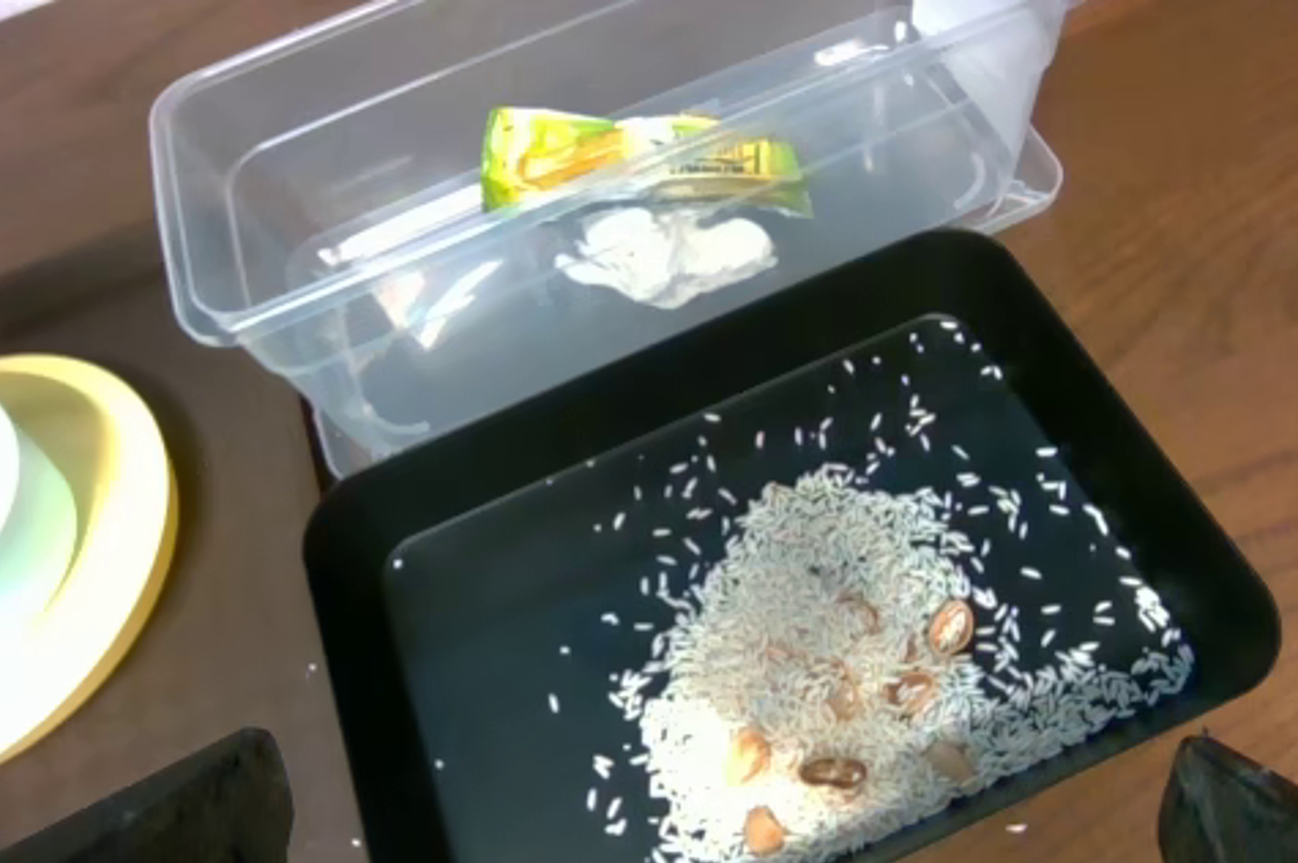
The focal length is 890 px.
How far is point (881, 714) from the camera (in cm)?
28.5
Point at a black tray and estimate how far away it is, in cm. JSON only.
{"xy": [468, 555], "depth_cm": 33.0}
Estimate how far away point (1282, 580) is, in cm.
28.8
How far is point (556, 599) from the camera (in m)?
0.32
